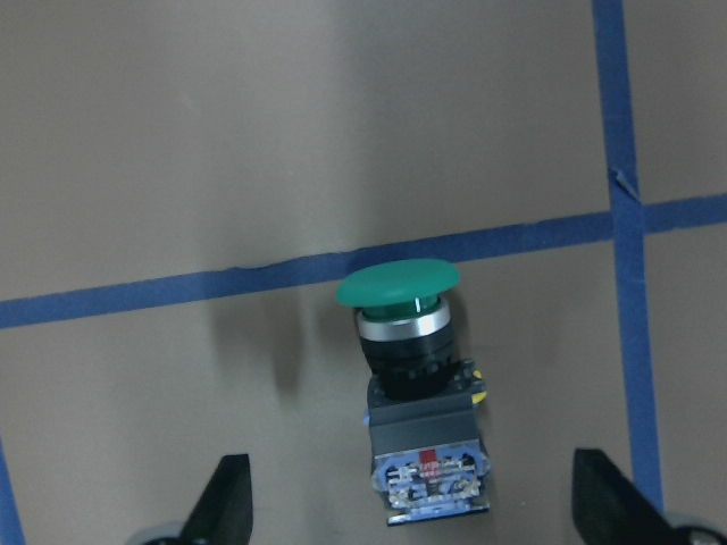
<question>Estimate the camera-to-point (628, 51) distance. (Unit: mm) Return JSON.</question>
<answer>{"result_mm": 172}</answer>
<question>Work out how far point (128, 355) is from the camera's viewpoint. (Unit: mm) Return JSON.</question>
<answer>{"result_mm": 190}</answer>
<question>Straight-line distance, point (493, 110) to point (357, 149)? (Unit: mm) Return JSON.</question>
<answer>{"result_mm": 47}</answer>
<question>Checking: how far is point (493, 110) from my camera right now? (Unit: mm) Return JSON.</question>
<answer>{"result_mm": 175}</answer>
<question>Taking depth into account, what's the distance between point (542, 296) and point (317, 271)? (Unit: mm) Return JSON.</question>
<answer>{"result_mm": 78}</answer>
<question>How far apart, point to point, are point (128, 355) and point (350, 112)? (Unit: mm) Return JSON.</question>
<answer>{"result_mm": 117}</answer>
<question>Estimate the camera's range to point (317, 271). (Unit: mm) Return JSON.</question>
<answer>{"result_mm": 184}</answer>
